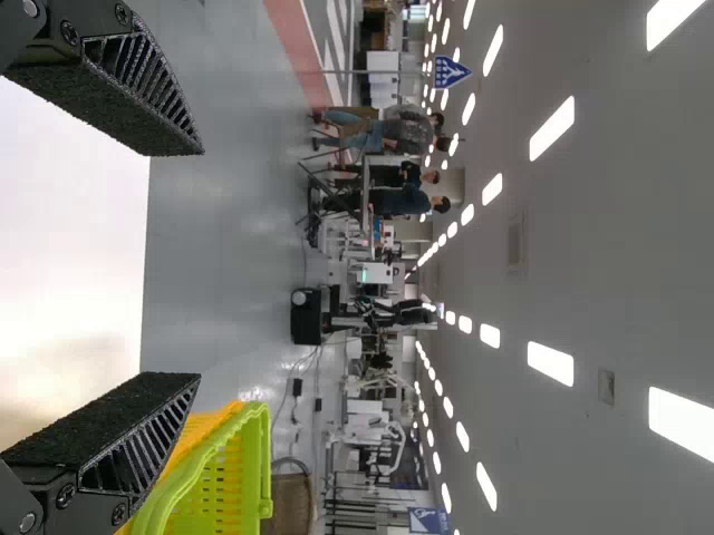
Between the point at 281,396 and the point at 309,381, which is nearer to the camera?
the point at 281,396

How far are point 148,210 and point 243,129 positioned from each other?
134.2 centimetres

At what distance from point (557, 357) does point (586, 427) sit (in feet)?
2.493

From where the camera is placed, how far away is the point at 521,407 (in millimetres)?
5243

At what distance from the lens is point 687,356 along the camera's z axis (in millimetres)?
2458

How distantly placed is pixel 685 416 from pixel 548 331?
214.0 cm

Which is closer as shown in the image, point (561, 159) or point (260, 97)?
point (260, 97)

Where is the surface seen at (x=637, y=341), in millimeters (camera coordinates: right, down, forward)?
(1903, 531, 2936)

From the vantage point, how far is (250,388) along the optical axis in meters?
3.306

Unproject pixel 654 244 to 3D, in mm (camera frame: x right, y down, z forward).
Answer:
(1918, -120, 2793)

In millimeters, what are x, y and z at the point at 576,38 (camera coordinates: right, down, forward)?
(2050, -2099, 4041)

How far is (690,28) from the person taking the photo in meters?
2.523

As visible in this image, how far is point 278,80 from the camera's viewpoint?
3926 mm

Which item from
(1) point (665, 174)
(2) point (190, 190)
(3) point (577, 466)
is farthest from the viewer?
(3) point (577, 466)

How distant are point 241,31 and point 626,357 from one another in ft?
11.567

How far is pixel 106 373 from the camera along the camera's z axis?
1.845 feet

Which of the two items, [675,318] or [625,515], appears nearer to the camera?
[675,318]

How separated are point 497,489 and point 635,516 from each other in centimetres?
346.3

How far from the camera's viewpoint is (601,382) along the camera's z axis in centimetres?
337.3

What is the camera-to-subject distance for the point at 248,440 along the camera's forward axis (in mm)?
516

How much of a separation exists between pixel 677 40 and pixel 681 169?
0.803 metres

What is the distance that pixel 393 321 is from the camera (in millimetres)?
4534

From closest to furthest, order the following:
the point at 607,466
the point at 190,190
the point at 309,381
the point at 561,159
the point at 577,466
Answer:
the point at 190,190 → the point at 607,466 → the point at 577,466 → the point at 561,159 → the point at 309,381
